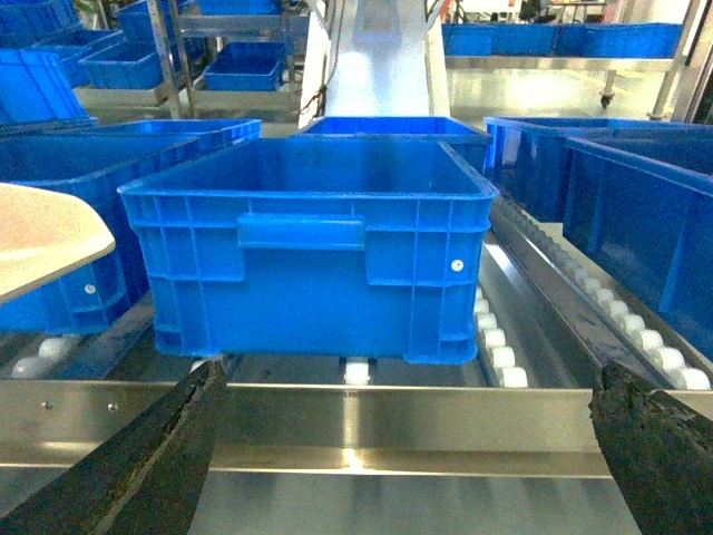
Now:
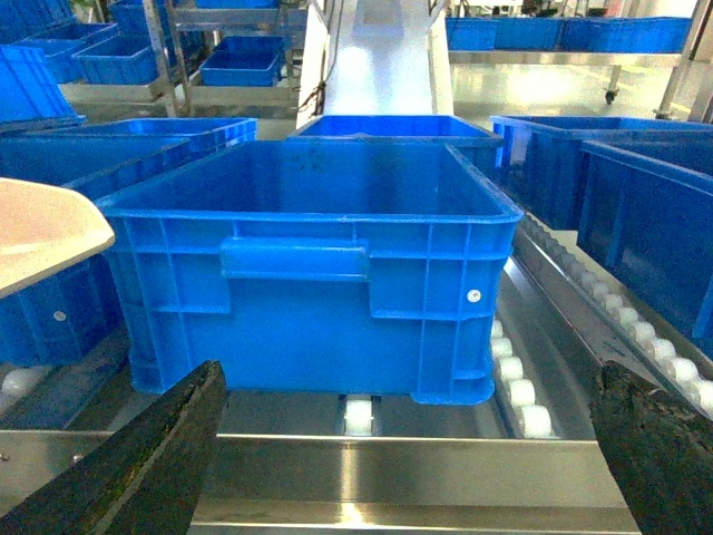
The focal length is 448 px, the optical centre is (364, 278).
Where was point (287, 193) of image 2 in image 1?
[291, 187]
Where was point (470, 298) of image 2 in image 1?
[454, 267]
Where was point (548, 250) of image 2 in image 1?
[536, 240]
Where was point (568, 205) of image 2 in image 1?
[554, 199]
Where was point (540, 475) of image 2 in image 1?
[516, 421]
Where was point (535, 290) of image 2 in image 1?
[521, 274]
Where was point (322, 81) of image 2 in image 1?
[323, 85]
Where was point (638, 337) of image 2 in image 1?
[613, 313]
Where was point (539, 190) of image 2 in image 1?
[528, 185]
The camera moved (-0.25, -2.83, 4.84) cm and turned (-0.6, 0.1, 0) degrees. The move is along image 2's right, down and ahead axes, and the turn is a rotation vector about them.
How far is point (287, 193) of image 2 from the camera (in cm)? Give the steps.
Match in image 1: (291, 187)
Lens distortion: small
With the camera's turn undone = (291, 187) rotated by (0.6, -0.1, 0) degrees = (290, 182)
Disparity in y = 182 − 193 = -11 px
Pixels from centre = 182 − 278 = -96 px
Depth = (focal length × move down − pixels from centre × move ahead) / disparity = (448 × (-2.83) − (-96) × 4.84) / (-11) = (-1267.84 − (-464.64)) / (-11) = -803.2 / (-11) = 73.0 cm
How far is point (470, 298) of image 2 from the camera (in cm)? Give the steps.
Match in image 1: (454, 267)
Lens distortion: small
With the camera's turn undone = (454, 267) rotated by (0.6, -0.1, 0) degrees = (453, 262)
Disparity in y = 262 − 298 = -36 px
Pixels from centre = 262 − 278 = -16 px
Depth = (focal length × move down − pixels from centre × move ahead) / disparity = (448 × (-2.83) − (-16) × 4.84) / (-36) = (-1267.84 − (-77.44)) / (-36) = -1190.4 / (-36) = 33.1 cm
